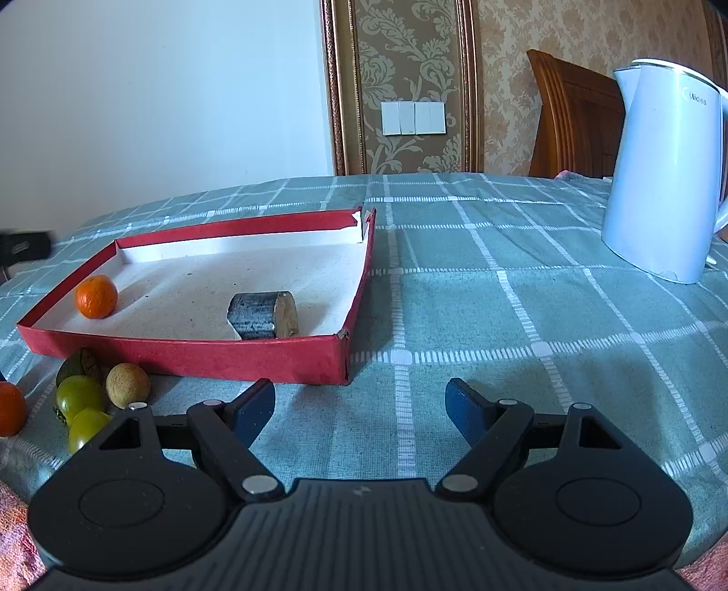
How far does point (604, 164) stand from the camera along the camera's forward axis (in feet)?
2.824

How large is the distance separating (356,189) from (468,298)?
32.7 centimetres

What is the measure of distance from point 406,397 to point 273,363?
0.232 feet

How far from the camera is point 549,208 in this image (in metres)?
0.412

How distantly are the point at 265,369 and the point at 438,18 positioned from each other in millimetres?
927

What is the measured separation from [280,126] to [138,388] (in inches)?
31.82

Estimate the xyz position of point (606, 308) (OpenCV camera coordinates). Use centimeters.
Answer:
(19.3, 0.4, 21.7)

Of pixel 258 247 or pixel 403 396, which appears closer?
pixel 403 396

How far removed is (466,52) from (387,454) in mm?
954

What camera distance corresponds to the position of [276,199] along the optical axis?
1.622ft

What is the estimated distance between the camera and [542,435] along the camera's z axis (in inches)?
3.21

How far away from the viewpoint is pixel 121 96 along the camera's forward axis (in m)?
0.614

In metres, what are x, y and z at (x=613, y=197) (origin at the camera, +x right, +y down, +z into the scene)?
(0.285, -0.119, 0.293)

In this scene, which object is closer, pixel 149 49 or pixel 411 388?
pixel 411 388

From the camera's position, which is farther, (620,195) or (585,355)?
(620,195)

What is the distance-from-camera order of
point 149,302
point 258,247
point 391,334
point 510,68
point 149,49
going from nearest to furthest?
point 391,334 → point 149,302 → point 258,247 → point 149,49 → point 510,68

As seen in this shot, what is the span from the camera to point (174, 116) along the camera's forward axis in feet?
2.279

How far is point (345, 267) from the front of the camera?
285mm

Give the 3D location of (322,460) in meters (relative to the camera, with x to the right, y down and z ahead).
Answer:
(-0.017, 0.071, 0.142)

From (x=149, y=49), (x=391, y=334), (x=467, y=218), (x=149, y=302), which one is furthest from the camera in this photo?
(x=149, y=49)

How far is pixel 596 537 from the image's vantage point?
3.5 cm

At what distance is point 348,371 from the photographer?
0.607 feet

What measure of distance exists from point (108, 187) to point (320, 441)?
3.259 feet
